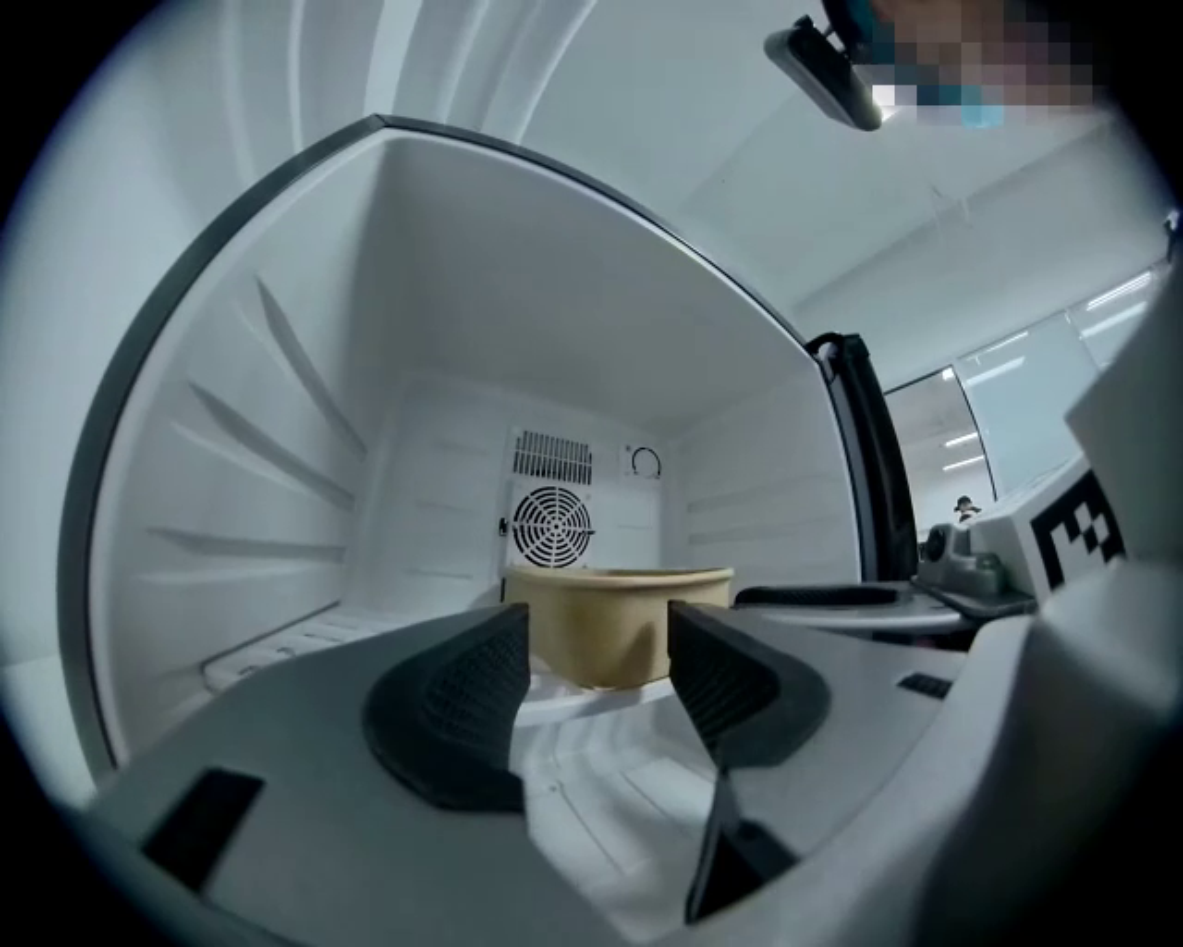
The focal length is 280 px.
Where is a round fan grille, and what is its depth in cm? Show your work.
Pixel: (551, 524)
Edge pixels: (512, 527), (590, 527)
Size in the image = 590 − 512 = 78 px
Real size ≈ 8.1 cm
Distance = focal length × real size ÷ size in the image = 280 × 8.1 ÷ 78 = 29.1 cm
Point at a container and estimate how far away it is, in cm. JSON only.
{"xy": [597, 622], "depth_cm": 9.5}
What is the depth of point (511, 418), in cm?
28.2
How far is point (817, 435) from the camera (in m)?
0.217
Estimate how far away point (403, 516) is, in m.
0.213
